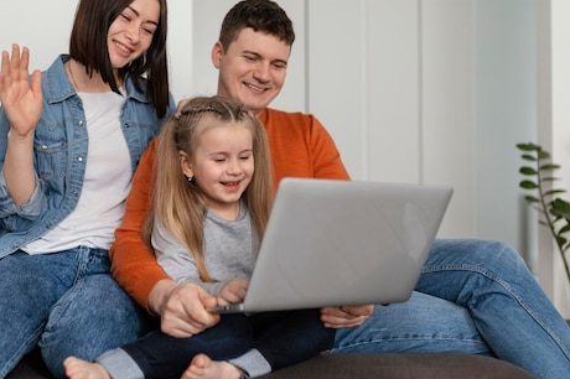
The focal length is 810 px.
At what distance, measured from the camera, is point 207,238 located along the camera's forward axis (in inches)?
71.6

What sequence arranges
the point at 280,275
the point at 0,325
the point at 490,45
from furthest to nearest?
the point at 490,45
the point at 0,325
the point at 280,275

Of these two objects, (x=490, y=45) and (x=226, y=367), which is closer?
(x=226, y=367)

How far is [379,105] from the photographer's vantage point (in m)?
4.41

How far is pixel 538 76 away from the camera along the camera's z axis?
3.51 metres

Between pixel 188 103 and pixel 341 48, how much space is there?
2.54 m

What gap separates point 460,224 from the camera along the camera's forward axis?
453 centimetres

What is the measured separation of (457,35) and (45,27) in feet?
8.36

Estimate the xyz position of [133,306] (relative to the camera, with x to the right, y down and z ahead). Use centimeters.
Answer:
(-34, 26, 179)

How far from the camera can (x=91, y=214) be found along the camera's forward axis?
2.04 metres

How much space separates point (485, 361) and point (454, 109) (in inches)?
119

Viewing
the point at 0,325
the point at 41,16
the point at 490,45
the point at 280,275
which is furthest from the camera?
the point at 490,45

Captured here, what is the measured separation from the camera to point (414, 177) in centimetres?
449

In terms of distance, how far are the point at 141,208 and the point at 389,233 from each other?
67 centimetres

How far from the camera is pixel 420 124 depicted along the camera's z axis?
4.49 m

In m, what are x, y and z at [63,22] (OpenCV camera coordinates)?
(-0.75, -0.57, 2.75)

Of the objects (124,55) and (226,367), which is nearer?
(226,367)

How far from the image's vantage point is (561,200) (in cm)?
319

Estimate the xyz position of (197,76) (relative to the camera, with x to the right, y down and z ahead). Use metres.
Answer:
(-0.44, -0.58, 4.10)

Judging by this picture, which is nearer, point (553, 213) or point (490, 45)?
point (553, 213)

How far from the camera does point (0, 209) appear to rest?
1969 millimetres

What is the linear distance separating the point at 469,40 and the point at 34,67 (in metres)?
2.65

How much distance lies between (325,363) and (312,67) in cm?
281
